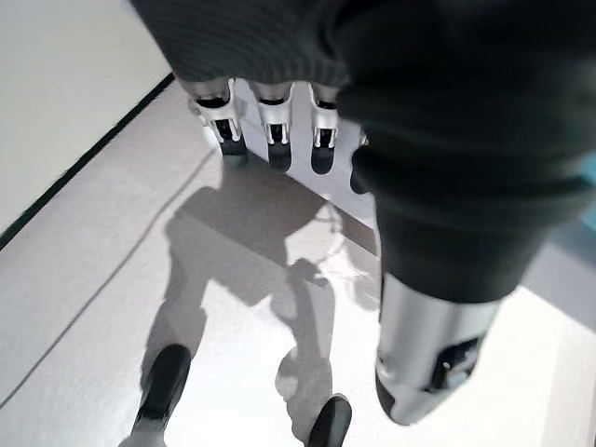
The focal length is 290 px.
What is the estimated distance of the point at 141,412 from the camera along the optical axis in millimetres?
513
